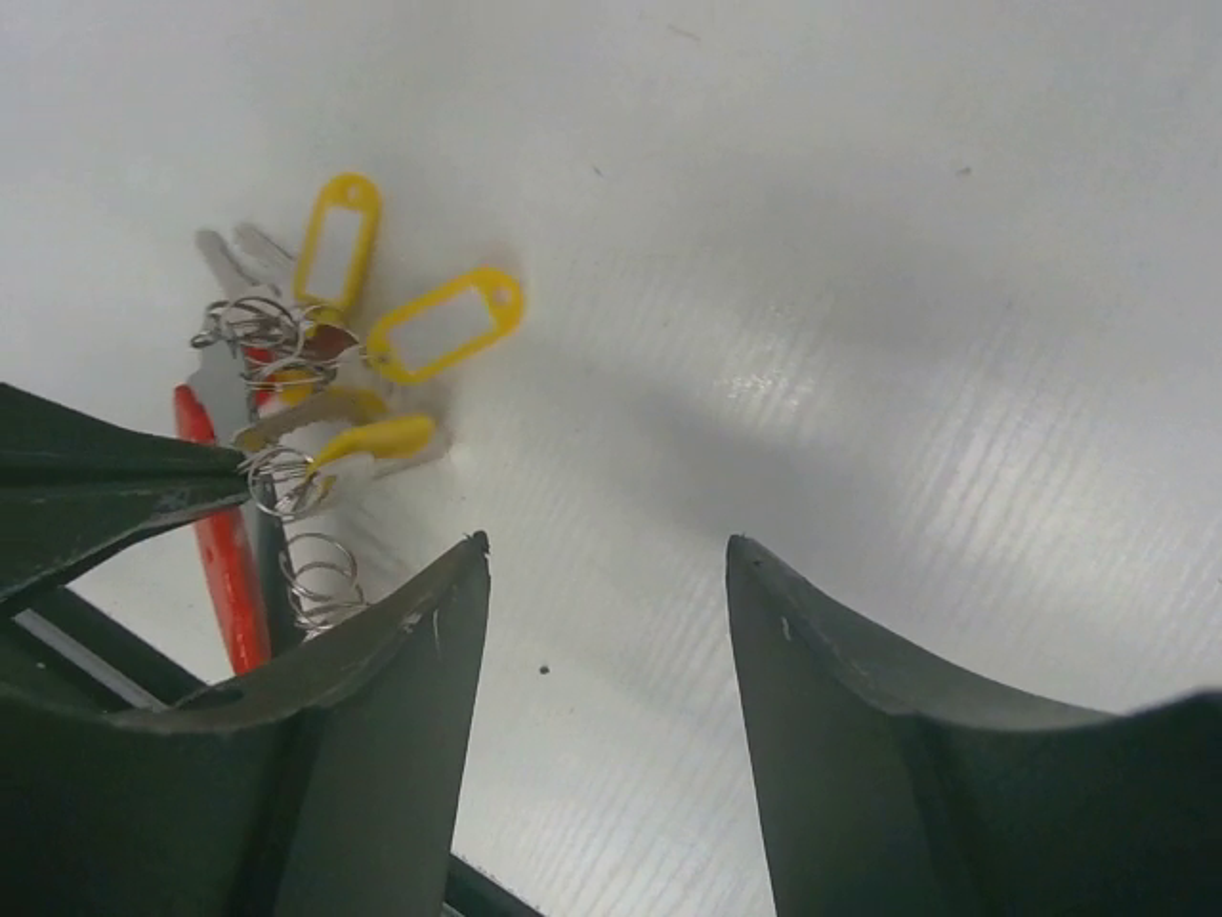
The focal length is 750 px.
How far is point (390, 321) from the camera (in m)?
0.239
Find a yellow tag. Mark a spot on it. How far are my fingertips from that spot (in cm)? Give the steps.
Where the fingertips would meet: pixel (606, 556), depth ≈ 14.9 cm
Yellow tag: pixel (485, 304), depth ≈ 23.0 cm
Forward = object depth − fingertip depth = 23.0 − 14.9 = 8.1 cm
Right of the fingertips ≈ -3.8 cm
Down from the fingertips ≈ -6.8 cm
Straight-line distance = √(forward² + right² + down²) = √(8.1² + (-3.8)² + (-6.8)²) = 11.2 cm
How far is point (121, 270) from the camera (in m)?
0.273
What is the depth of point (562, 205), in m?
0.220
